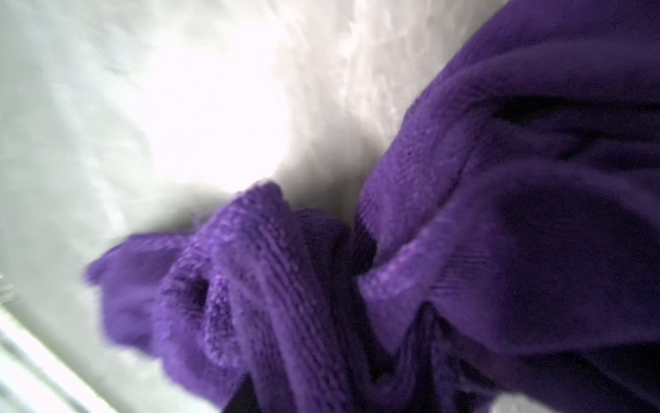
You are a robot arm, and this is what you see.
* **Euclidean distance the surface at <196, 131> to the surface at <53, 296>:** 0.113 meters
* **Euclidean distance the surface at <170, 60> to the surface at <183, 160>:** 0.034 meters
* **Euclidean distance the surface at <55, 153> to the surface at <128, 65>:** 0.050 meters
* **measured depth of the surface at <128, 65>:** 0.098 meters
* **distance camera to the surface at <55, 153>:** 0.111 meters
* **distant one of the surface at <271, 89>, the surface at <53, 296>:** the surface at <53, 296>
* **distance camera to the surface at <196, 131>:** 0.102 meters
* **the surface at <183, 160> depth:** 0.106 meters
